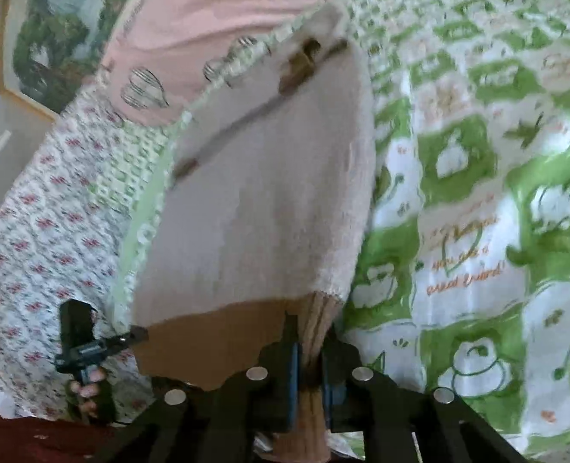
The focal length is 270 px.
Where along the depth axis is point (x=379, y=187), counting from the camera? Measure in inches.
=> 4.7
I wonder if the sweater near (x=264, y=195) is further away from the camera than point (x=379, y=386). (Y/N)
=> Y
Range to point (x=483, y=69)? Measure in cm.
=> 9.8
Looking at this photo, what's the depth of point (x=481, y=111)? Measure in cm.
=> 9.0
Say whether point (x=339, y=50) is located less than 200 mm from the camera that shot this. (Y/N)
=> N
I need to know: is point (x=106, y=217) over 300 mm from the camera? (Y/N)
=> Y
